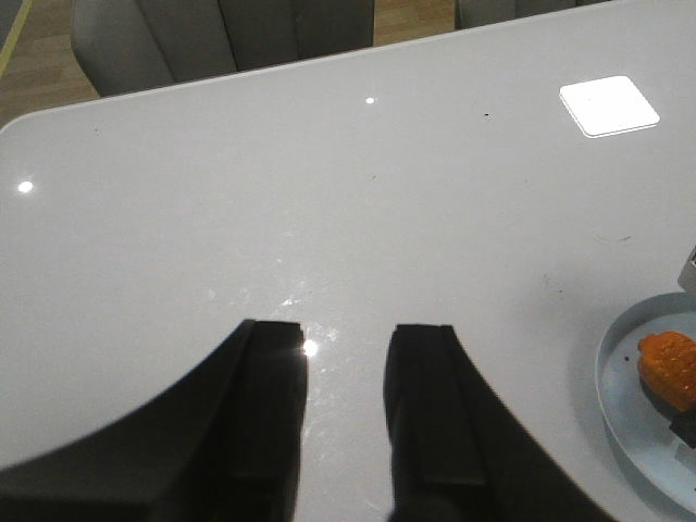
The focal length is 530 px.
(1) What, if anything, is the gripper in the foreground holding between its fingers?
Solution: The gripper is not holding anything between its fingers.
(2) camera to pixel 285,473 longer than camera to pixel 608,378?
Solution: no
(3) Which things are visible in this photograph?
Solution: Table, plate, orange object, grey seats, wooden floor, dark gripper fingers
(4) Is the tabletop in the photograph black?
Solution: No, the tabletop is white.
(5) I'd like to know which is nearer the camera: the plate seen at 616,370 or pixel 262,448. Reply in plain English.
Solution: The closer one is pixel 262,448.
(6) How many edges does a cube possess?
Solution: A cube possesses twelve edges.
